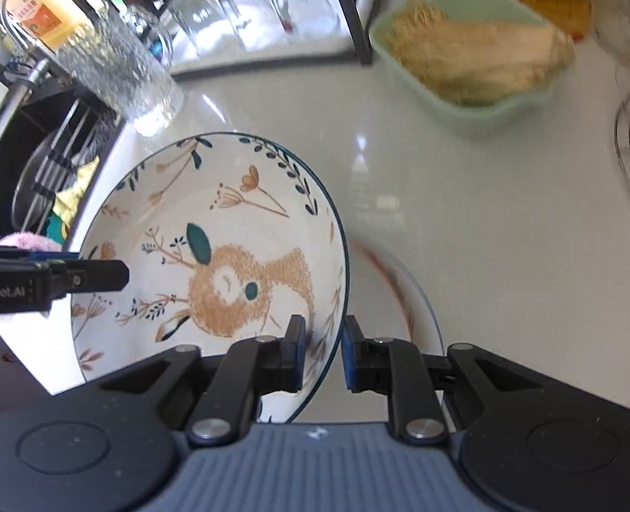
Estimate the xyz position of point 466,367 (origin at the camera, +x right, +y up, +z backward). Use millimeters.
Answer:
(36, -27, -78)

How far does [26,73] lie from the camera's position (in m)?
0.485

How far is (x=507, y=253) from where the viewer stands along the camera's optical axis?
8.85 inches

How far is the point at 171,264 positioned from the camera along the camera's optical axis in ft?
0.678

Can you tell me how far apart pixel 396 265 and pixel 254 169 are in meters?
0.101

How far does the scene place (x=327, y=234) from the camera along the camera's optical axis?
0.158 meters

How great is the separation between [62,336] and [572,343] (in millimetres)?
482

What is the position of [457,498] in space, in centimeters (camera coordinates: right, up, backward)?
(2.0, -3.4, -4.0)

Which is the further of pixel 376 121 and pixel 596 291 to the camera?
pixel 376 121

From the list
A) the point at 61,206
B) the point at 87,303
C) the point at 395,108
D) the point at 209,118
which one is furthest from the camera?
the point at 61,206

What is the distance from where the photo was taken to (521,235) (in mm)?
225

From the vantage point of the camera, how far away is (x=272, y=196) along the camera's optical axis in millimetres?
186

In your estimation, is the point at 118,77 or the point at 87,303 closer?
the point at 87,303

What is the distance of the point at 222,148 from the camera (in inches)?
7.40

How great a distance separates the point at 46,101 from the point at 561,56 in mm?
949

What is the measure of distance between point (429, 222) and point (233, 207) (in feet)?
0.449

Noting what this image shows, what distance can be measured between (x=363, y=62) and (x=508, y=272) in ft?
0.758

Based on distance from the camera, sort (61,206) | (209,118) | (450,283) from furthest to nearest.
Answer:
(61,206)
(209,118)
(450,283)

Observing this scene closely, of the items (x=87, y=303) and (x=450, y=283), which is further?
(x=450, y=283)

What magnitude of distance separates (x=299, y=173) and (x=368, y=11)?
26.9cm

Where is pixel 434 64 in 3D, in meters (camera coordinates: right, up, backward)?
(0.088, 0.140, -0.231)

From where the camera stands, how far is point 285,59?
0.339 m

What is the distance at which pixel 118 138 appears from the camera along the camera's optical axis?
1.349 feet
